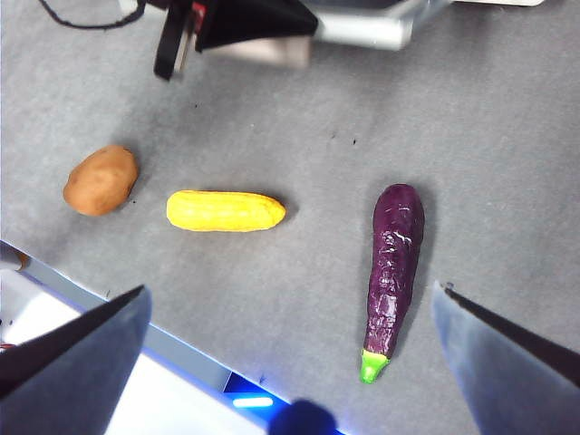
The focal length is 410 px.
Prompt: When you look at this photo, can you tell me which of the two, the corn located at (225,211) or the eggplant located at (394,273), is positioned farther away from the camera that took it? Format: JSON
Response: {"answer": "corn"}

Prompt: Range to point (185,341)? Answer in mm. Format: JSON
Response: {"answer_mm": 425}

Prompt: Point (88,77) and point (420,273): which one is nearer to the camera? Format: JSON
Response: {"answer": "point (420,273)"}

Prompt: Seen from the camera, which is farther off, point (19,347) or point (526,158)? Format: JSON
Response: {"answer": "point (526,158)"}

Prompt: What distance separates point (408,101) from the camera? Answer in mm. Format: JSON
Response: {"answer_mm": 405}

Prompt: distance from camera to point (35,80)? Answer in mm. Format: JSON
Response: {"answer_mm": 646}

